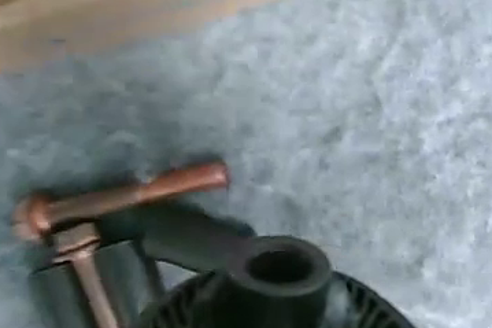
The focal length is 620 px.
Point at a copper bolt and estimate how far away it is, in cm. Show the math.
Pixel: (40, 214)
Opposite edges: (14, 223), (224, 164)
Span in the image = sqrt((224 - 14)**2 + (223 - 164)**2) = 218 px
True span ~ 7.5 cm
Distance from the camera = focal length * true span / span in the image = 620 * 7.5 / 218 = 21.3 cm
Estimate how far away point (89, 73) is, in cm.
21.0
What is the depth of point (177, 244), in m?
0.194
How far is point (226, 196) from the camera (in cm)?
20.2
